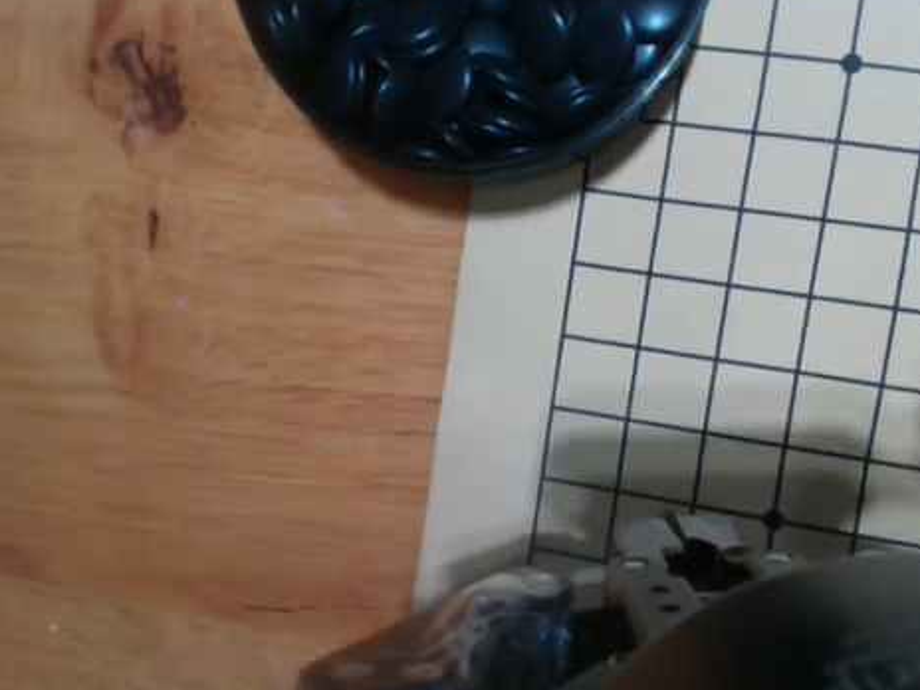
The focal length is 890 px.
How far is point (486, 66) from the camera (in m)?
0.230
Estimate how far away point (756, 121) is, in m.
0.254
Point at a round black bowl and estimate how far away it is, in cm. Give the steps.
Position in the image: (548, 88)
Edge pixels: (276, 78), (667, 78)
Apparent size = 667 - 276 = 391 px
Physical size ≈ 10.1 cm
Depth = focal length · physical size / apparent size = 890 · 10.1 / 391 = 23.0 cm
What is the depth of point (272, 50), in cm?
23.3
